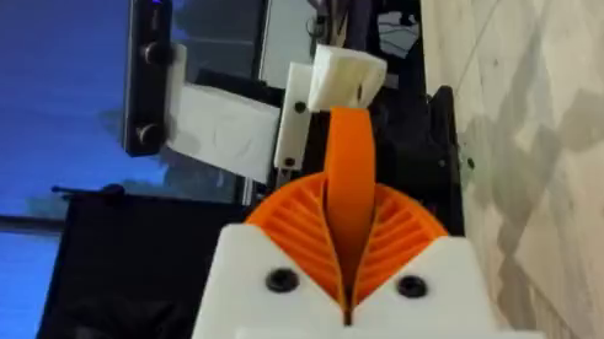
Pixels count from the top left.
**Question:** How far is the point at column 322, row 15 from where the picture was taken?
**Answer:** Roughly 257.0 cm

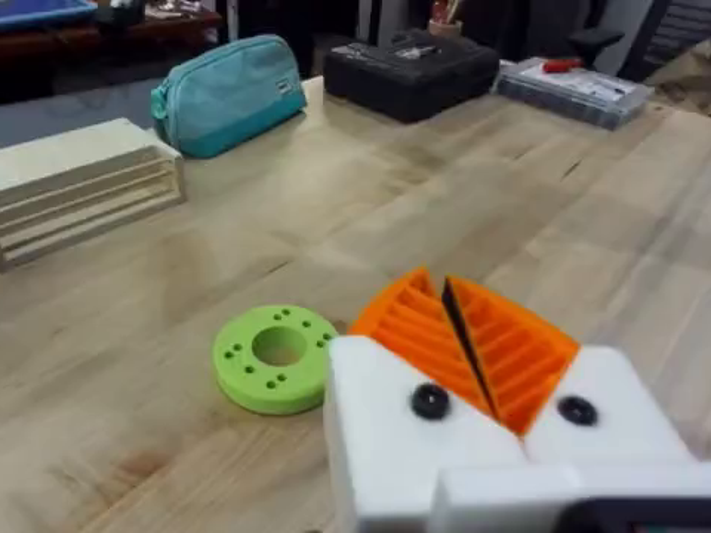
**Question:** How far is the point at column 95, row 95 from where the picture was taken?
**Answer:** Roughly 137.0 cm

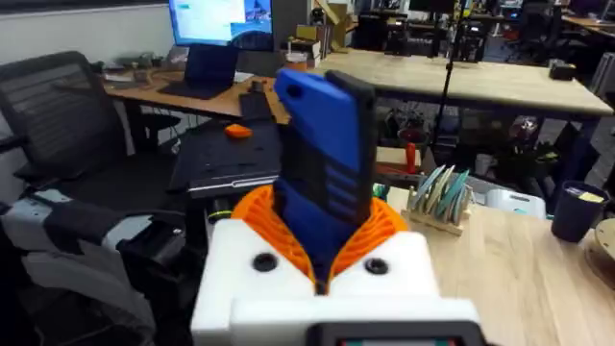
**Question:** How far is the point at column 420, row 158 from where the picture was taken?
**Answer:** Roughly 120.5 cm

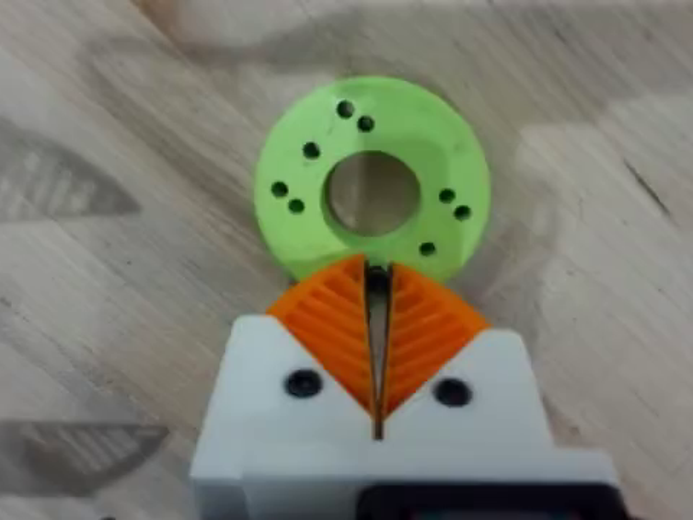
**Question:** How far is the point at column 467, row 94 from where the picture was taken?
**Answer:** Roughly 20.2 cm

